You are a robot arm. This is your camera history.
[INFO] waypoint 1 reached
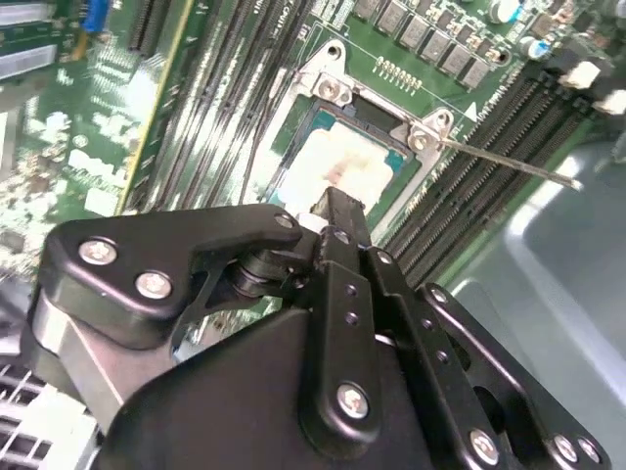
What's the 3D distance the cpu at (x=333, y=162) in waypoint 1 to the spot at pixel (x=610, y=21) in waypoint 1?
12.3 cm
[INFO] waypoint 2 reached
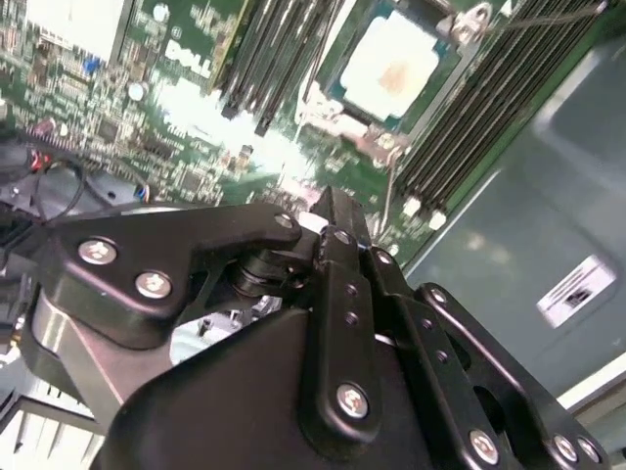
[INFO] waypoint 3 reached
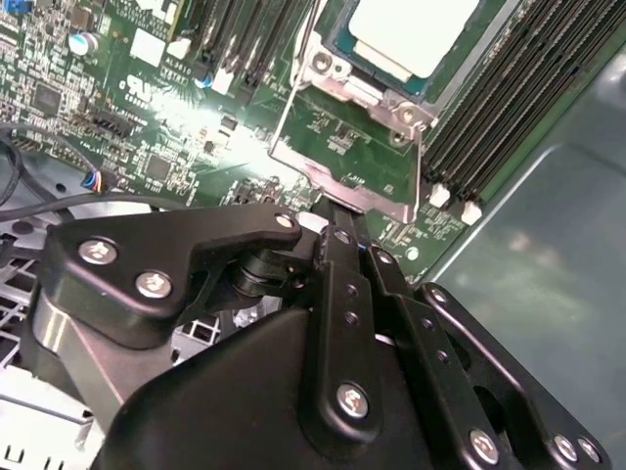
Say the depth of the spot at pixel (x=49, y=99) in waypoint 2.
23.2 cm
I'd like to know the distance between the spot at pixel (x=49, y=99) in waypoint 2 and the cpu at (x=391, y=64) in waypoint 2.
20.4 cm
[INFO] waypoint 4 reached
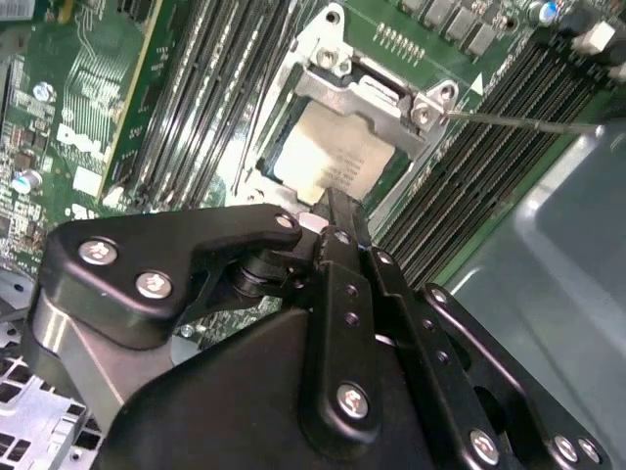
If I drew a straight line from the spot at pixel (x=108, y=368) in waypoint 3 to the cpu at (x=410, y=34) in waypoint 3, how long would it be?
16.5 cm
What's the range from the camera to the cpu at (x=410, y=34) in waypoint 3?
16.4 cm
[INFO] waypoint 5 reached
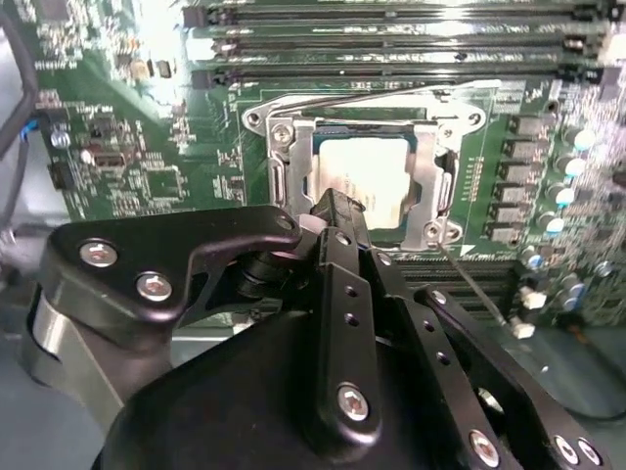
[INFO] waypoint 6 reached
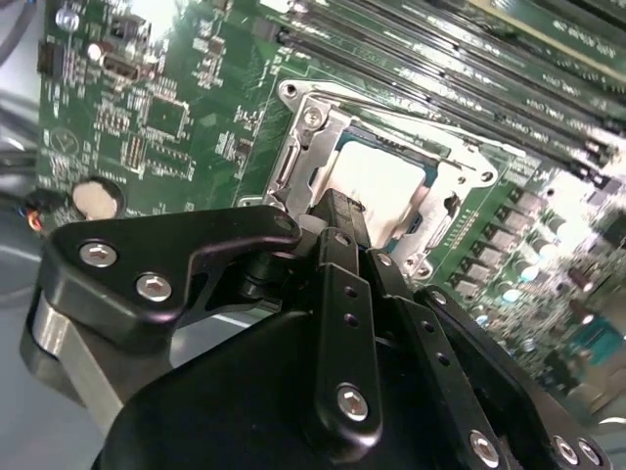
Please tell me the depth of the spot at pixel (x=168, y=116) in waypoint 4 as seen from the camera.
16.7 cm
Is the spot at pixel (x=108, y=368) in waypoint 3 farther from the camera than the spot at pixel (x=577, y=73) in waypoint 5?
no
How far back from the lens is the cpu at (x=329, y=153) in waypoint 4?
16.9 cm
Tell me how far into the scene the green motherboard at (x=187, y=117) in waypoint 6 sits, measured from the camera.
16.5 cm
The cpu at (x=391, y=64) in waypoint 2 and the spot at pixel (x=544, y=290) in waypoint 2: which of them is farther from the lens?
the cpu at (x=391, y=64) in waypoint 2
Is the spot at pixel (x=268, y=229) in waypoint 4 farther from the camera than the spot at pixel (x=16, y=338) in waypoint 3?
no
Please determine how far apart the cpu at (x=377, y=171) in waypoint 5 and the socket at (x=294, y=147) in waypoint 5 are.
3.7 cm
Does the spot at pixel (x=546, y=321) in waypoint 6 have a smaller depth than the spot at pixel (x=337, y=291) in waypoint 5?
no
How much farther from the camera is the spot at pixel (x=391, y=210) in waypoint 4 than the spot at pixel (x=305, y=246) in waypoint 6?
6.9 cm
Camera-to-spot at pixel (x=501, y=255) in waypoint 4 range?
18.7 cm
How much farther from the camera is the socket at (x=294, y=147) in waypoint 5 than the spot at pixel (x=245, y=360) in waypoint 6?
9.8 cm
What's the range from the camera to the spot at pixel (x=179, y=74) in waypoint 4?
15.9 cm
